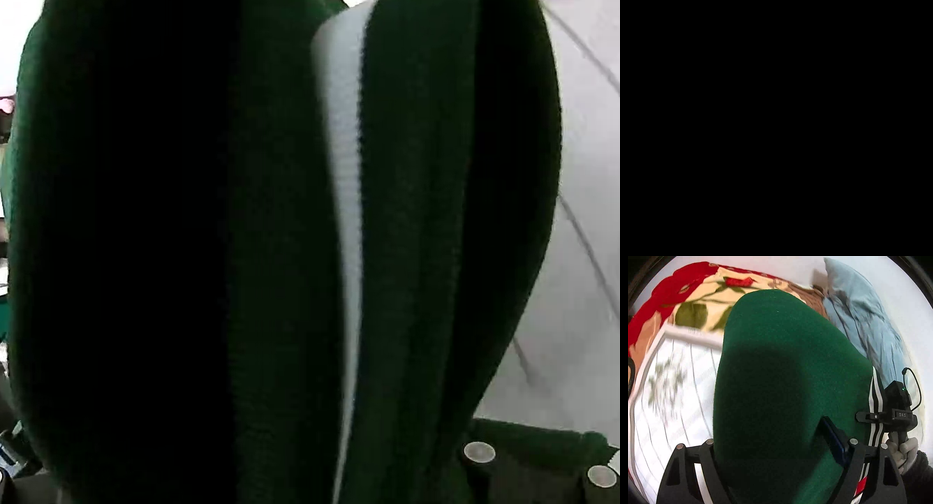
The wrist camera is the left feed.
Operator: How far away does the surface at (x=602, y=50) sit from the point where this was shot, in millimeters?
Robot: About 101 mm.
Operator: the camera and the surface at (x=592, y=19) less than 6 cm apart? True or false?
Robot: False.
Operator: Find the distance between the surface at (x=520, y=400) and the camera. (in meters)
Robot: I'd say 0.14 m.
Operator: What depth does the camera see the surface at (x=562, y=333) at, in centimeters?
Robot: The camera is 12 cm from the surface at (x=562, y=333).
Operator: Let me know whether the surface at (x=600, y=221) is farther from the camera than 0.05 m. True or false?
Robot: True.
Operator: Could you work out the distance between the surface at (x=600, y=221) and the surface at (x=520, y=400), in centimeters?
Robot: approx 7 cm
